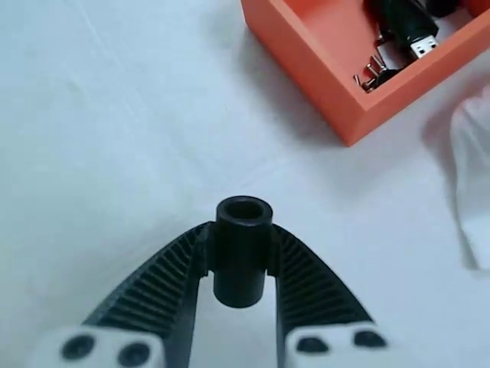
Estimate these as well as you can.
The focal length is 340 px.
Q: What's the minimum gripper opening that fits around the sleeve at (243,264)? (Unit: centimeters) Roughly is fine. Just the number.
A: 2
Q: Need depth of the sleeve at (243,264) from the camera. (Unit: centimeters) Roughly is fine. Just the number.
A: 12
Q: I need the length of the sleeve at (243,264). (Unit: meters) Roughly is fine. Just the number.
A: 0.04
